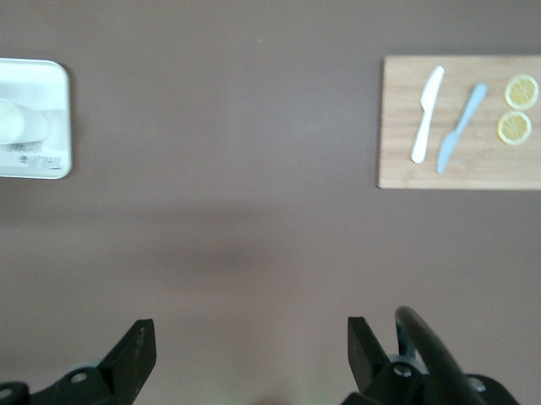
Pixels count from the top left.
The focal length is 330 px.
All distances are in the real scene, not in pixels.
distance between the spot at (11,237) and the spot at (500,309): 39.4 inches
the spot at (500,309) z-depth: 25.8 inches
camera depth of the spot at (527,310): 25.7 inches
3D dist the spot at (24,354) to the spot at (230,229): 20.6 inches
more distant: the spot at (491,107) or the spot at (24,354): The spot at (24,354)
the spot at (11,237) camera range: 25.8 inches
